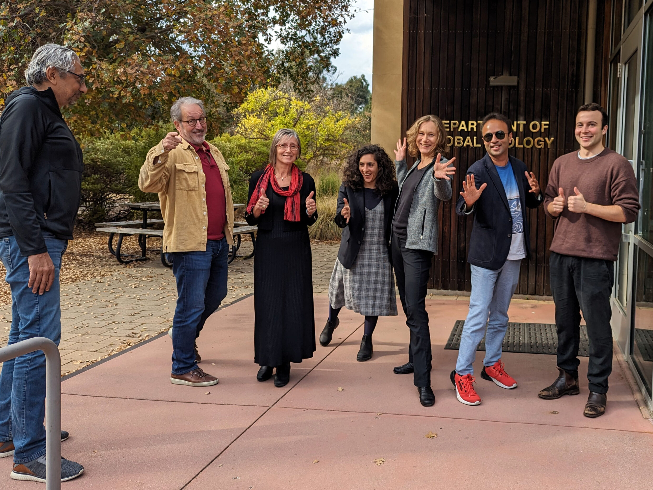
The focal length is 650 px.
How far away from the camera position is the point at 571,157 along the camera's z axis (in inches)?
162

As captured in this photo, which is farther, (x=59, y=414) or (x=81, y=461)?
(x=81, y=461)

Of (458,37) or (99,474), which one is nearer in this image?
(99,474)

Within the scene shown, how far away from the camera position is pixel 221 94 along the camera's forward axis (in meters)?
11.2

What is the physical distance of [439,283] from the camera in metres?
7.79

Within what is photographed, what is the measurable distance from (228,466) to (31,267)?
4.49 ft

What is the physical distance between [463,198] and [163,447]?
7.71 ft

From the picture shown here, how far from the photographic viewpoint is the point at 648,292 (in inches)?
164

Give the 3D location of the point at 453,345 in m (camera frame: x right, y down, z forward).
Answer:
(1.08, 0.86, 5.52)

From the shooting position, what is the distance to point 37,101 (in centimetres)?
314

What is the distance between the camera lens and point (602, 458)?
330cm

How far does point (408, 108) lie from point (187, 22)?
14.0 ft

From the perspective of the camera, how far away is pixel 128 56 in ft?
32.2

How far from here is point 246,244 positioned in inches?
539

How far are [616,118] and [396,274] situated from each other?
319 cm

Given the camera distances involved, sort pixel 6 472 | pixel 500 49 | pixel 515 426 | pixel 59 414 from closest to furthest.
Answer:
pixel 59 414, pixel 6 472, pixel 515 426, pixel 500 49

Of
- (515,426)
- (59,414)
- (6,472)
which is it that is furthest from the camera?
(515,426)

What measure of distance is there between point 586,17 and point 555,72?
0.66 m

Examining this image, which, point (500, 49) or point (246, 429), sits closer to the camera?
point (246, 429)

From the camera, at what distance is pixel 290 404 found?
4.14m

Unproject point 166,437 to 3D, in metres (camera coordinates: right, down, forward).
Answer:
(-0.89, 1.07, 3.62)

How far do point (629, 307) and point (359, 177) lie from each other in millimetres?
2206

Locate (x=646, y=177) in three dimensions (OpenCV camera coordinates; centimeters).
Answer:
(223, -47, 451)
